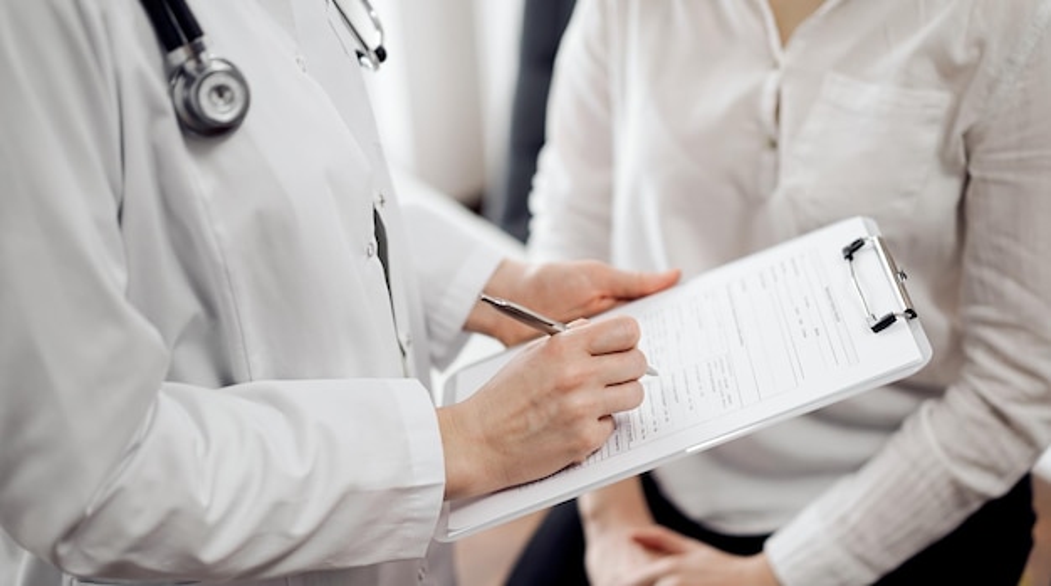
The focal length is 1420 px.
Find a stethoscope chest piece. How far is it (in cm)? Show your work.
Position in the image: (209, 94)
Edge pixels: (182, 64), (237, 126)
Apparent size = sqrt((237 - 182)**2 + (126 - 64)**2) = 83 px
Actual size ~ 4.3 cm
Distance = focal length * actual size / apparent size = 1420 * 4.3 / 83 = 73.6 cm
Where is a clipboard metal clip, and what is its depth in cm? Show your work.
Position in the image: (890, 276)
Edge pixels: (863, 237), (895, 321)
Apparent size = sqrt((895 - 863)**2 + (321 - 237)**2) = 90 px
Actual size ~ 5.4 cm
Distance = focal length * actual size / apparent size = 1420 * 5.4 / 90 = 85.2 cm
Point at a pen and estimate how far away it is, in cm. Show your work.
Position in the image: (533, 319)
Edge pixels: (481, 296), (655, 373)
Apparent size = sqrt((655 - 481)**2 + (373 - 296)**2) = 190 px
Actual size ~ 11.7 cm
Distance = focal length * actual size / apparent size = 1420 * 11.7 / 190 = 87.4 cm
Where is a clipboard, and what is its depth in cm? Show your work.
Position in the image: (736, 358)
Edge pixels: (437, 536), (904, 274)
Apparent size = sqrt((904 - 437)**2 + (536 - 274)**2) = 535 px
Actual size ~ 32.6 cm
Distance = focal length * actual size / apparent size = 1420 * 32.6 / 535 = 86.5 cm
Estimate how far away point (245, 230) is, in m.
0.764
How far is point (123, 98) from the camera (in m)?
0.716
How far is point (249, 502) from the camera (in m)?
0.752
